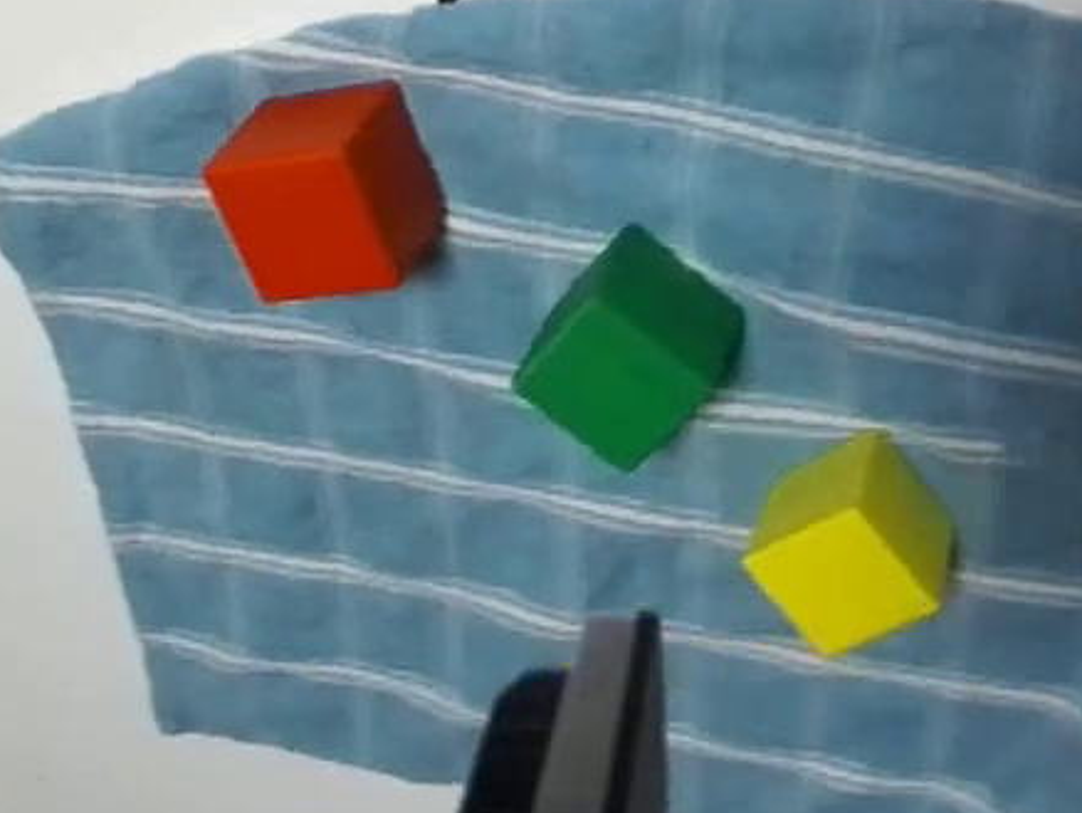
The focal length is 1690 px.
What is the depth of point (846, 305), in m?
0.552
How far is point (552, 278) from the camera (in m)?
0.580
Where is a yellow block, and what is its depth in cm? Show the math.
Pixel: (846, 554)
Opposite edges: (793, 473), (911, 622)
Apparent size = sqrt((911 - 793)^2 + (622 - 473)^2) = 190 px
Physical size: about 6.6 cm
Distance = focal length * physical size / apparent size = 1690 * 6.6 / 190 = 58.7 cm
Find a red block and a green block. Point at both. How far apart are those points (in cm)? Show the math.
Red block: at (319, 176), depth: about 51.6 cm
Green block: at (638, 344), depth: about 52.9 cm
Difference across the image: about 10.9 cm
Depth difference = 52.9 - 51.6 = 1.3 cm
Total distance = sqrt(difference across the image^2 + depth difference^2) = sqrt(10.9^2 + 1.3^2) = 11.0 cm
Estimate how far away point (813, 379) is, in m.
0.580
